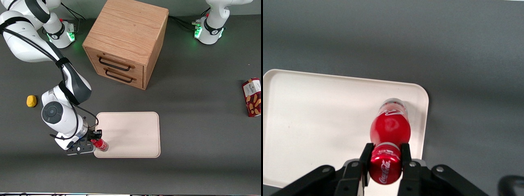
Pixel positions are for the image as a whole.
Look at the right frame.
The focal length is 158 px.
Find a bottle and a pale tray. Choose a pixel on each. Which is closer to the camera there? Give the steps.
Bottle: at (390, 127), depth ≈ 15.2 cm
Pale tray: at (320, 123), depth ≈ 34.7 cm
Comparison: 15.2 < 34.7
Closer to the camera: bottle
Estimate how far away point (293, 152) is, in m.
0.355
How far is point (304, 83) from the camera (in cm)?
35.0
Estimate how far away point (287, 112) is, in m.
0.355
